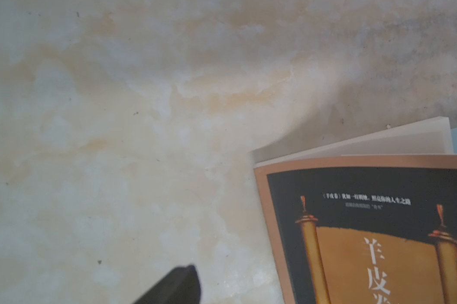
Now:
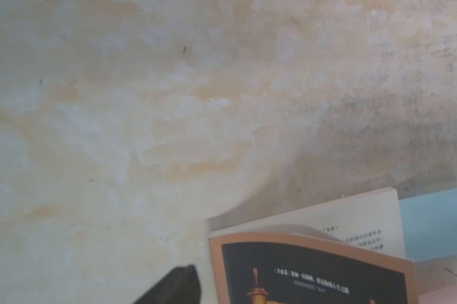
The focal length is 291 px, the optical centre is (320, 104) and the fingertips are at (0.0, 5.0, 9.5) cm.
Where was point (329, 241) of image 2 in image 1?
[384, 154]
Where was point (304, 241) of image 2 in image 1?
[355, 161]
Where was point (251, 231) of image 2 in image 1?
[296, 159]
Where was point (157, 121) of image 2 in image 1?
[193, 52]
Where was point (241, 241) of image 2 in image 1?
[286, 170]
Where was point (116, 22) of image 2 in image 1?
out of view
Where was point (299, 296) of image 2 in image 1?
[352, 217]
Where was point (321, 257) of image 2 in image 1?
[376, 173]
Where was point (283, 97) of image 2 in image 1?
[320, 20]
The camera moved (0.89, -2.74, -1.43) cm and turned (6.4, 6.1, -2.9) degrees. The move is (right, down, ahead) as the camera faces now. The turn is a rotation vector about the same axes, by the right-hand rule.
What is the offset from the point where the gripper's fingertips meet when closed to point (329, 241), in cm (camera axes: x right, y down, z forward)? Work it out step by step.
Match in image 1: (384, 154)
Lens distortion: small, but non-square pixels can throw off triangulation
Depth by eye ≈ 16.6 cm
Right of the camera ≈ 0.5 cm
Down from the camera ≈ 7.3 cm
Offset = (right, down, depth) - fingertips = (0.5, 7.3, 16.6) - (0.0, 5.0, 9.5) = (0.5, 2.3, 7.1) cm
Between the fingers? no
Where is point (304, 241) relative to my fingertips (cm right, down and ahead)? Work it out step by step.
Match in image 1: (355, 161)
Lens distortion: small, but non-square pixels can throw off triangulation
Depth by eye ≈ 17.1 cm
Right of the camera ≈ -1.0 cm
Down from the camera ≈ 7.6 cm
Offset = (right, down, depth) - fingertips = (-1.0, 7.6, 17.1) - (0.0, 5.0, 9.5) = (-1.0, 2.6, 7.6) cm
Between the fingers? no
